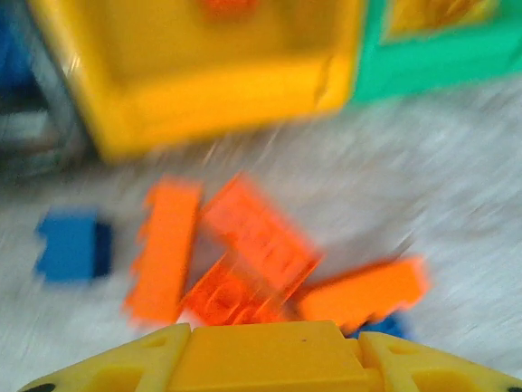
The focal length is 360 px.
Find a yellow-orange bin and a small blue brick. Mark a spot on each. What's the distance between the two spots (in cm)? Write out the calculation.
Yellow-orange bin: pixel (237, 76), depth ≈ 15.6 cm
Small blue brick: pixel (76, 255), depth ≈ 15.0 cm
Gap in the image plane ≈ 10.4 cm
Depth gap = 15.6 - 15.0 = 0.6 cm
Distance = √(gap in the image plane² + depth gap²) = √(10.4² + 0.6²) = 10.4 cm
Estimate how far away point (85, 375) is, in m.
0.07
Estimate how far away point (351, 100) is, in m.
0.18
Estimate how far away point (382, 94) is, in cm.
18.3
